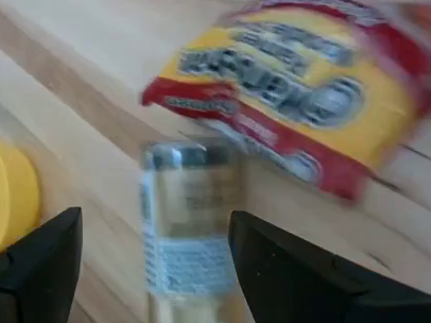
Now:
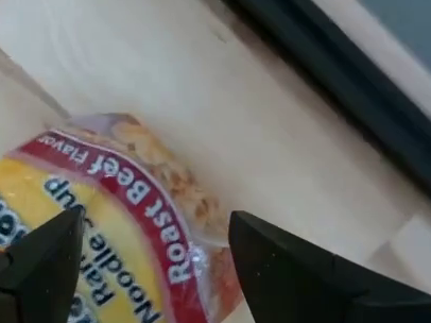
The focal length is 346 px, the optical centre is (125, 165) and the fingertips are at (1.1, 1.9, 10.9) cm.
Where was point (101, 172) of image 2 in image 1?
[271, 2]
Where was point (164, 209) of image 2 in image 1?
out of view
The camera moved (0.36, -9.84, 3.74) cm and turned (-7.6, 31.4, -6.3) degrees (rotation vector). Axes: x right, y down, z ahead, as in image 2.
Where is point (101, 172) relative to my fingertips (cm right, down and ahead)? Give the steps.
In image 1: (271, 2)
Lens distortion: small
With the camera's turn undone = (271, 2) rotated by (7.6, -31.4, 6.3) degrees = (95, -35)
Parallax in y = -35 - 172 = -207 px
Pixels from centre = -35 - 165 = -200 px
Depth = (focal length · move down - pixels from centre · move ahead) / parallax = (346 · (-9.84) - (-200) · 3.74) / (-207) = (-3404.64 - (-748)) / (-207) = -2656.64 / (-207) = 12.8 cm
Right of the camera = (x - centre x) · depth / focal length = (101 - 125) · 12.8 / 346 = -0.9 cm
Down from the camera = (y - centre y) · depth / focal length = (172 - 165) · 12.8 / 346 = 0.3 cm
Offset = (right, down, depth) - fingertips = (-0.9, 0.3, 12.8) - (1.1, 1.9, 10.9) = (-2.0, -1.6, 1.9) cm
Between the fingers? no
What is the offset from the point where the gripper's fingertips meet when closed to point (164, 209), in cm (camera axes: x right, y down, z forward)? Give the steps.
In image 1: out of view, so can't triangulate
Depth by eye ≈ 12.8 cm
Right of the camera = (x - centre x) · depth / focal length = (164 - 125) · 12.8 / 346 = 1.4 cm
Down from the camera = (y - centre y) · depth / focal length = (209 - 165) · 12.8 / 346 = 1.6 cm
Offset = (right, down, depth) - fingertips = (1.4, 1.6, 12.8) - (1.1, 1.9, 10.9) = (0.3, -0.3, 1.9) cm
Between the fingers? no
